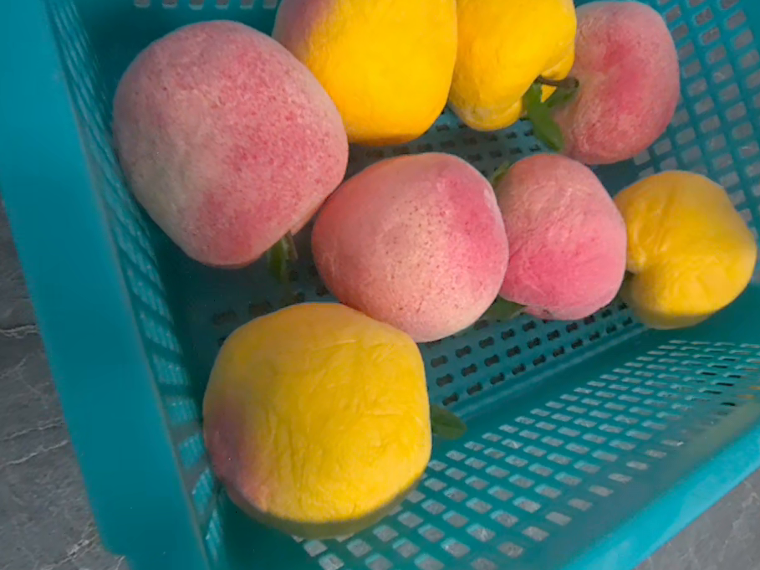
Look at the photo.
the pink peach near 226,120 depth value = 16.2 cm
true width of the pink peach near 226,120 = 6.5 cm
